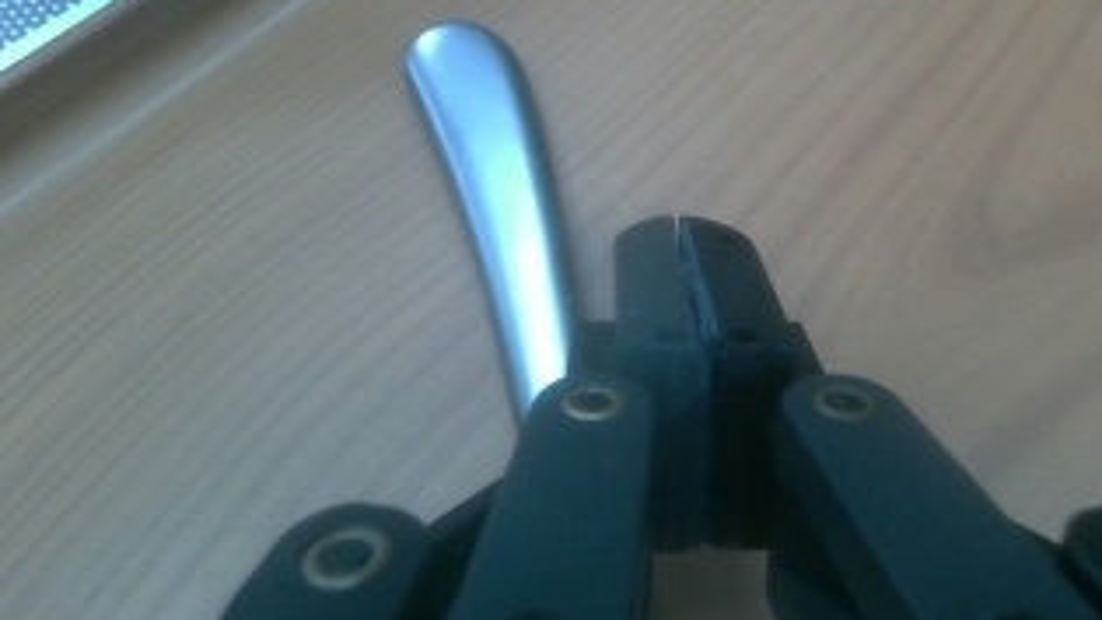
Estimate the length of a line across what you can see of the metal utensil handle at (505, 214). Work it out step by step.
Actual size: about 1.4 cm
Opposite edges: (467, 227), (554, 199)
Size in pixels = sqrt((554 - 467)^2 + (227 - 199)^2) = 91 px
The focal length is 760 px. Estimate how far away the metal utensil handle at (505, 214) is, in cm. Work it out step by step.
Distance from the camera = focal length * actual size / size in pixels = 760 * 1.4 / 91 = 11.7 cm
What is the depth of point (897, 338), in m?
0.115
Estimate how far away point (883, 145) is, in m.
0.128
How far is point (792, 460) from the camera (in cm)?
6.8
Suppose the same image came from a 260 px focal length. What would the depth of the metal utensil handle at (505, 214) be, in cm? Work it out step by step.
Distance from the camera = focal length * actual size / size in pixels = 260 * 1.4 / 91 = 4.0 cm
